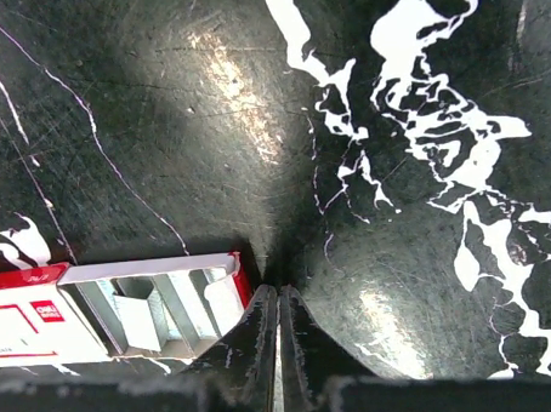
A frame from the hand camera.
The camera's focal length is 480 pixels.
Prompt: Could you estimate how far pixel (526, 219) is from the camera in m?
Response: 0.118 m

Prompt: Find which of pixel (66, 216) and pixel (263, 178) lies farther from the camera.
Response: pixel (66, 216)

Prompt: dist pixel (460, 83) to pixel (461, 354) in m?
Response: 0.090 m

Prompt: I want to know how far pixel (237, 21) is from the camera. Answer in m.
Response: 0.106 m

